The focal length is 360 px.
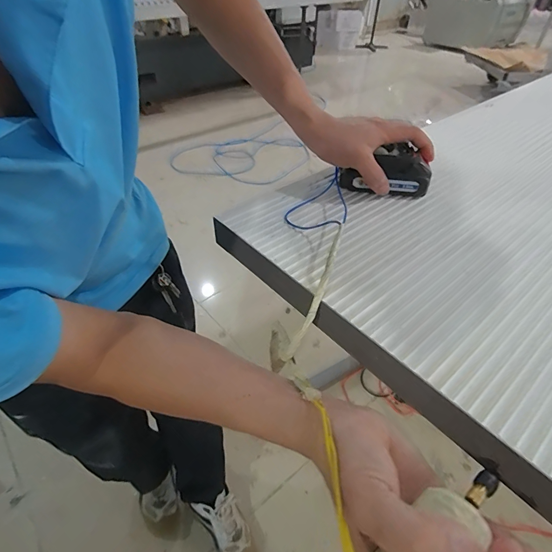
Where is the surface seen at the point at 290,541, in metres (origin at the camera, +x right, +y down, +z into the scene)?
(0.041, 0.743, 1.008)

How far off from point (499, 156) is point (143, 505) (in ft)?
3.97

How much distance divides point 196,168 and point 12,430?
1849 mm

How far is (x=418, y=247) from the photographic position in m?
0.41

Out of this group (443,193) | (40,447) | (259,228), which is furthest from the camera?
(40,447)

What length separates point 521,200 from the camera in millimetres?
474

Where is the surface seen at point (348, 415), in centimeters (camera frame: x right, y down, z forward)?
(5.4, 10.3, 26.5)

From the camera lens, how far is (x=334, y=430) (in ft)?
0.82

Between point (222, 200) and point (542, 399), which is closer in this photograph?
point (542, 399)

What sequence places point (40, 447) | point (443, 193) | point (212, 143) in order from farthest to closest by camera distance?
point (212, 143), point (40, 447), point (443, 193)

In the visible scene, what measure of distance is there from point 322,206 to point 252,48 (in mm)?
206

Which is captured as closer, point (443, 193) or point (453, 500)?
point (453, 500)

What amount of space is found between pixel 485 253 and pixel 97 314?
41.8 centimetres

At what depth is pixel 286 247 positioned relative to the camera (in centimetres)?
40.3

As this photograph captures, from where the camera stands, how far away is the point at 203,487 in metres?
0.95

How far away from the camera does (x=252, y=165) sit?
8.558 ft

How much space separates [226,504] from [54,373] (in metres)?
0.85

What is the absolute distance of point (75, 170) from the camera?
0.27 meters

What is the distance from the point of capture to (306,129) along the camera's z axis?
45.1 centimetres

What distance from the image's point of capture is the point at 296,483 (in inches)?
43.64

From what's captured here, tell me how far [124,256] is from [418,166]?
1.411ft

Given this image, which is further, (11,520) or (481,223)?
(11,520)

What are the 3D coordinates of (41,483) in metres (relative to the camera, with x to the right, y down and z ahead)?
(-0.700, 0.619, 1.075)
